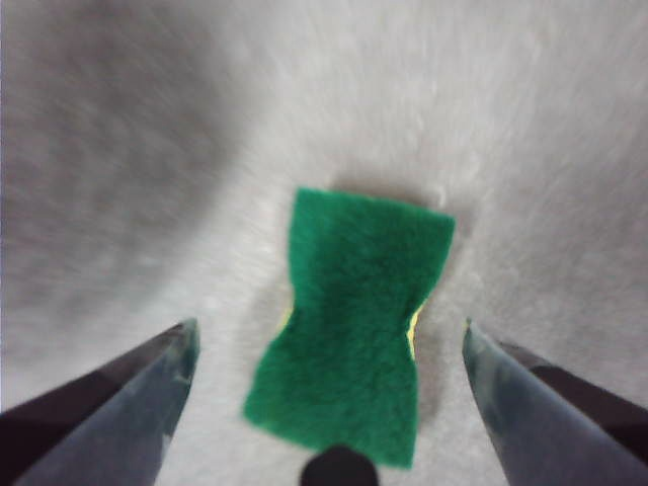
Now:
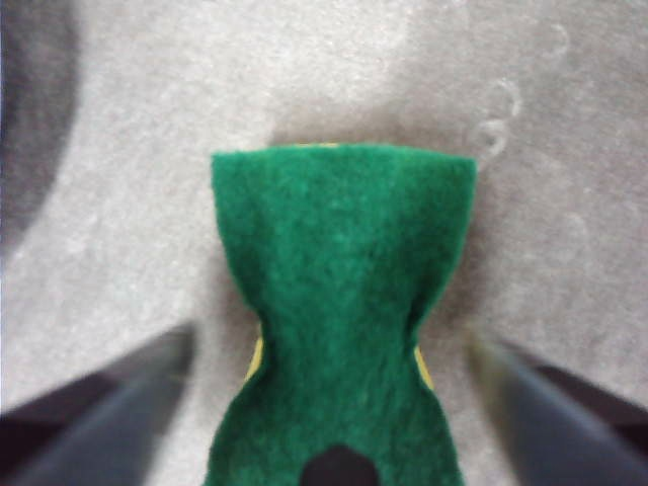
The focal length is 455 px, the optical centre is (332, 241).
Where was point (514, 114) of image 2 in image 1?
[442, 205]
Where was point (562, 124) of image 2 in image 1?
[472, 214]
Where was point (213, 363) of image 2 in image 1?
[228, 346]
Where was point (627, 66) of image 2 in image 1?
[516, 182]
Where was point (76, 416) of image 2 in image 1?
on the gripper
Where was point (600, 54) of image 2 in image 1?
[500, 173]
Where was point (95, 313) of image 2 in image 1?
[157, 304]
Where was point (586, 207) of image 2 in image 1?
[484, 269]
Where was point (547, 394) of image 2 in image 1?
on the gripper
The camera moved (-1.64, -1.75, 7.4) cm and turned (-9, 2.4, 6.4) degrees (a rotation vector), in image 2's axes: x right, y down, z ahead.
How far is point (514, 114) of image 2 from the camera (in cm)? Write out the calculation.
In image 1: (442, 205)
Lens distortion: small
Without the rotation = (442, 205) rotated by (9, -2.4, -6.4) degrees = (416, 121)
Shift in x = 416 - 514 = -98 px
Pixels from centre = 416 - 332 = 84 px
Depth = (focal length * move right - pixels from centre * move ahead) / shift = (455 * (-1.64) - 84 * 7.4) / (-98) = (-746.2 - 621.6) / (-98) = -1367.8 / (-98) = 14.0 cm
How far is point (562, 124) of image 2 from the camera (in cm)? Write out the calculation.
In image 1: (472, 214)
Lens distortion: small
Without the rotation = (472, 214) rotated by (9, -2.4, -6.4) degrees = (447, 127)
Shift in x = 447 - 562 = -115 px
Pixels from centre = 447 - 332 = 115 px
Depth = (focal length * move right - pixels from centre * move ahead) / shift = (455 * (-1.64) - 115 * 7.4) / (-115) = (-746.2 - 851) / (-115) = -1597.2 / (-115) = 13.9 cm
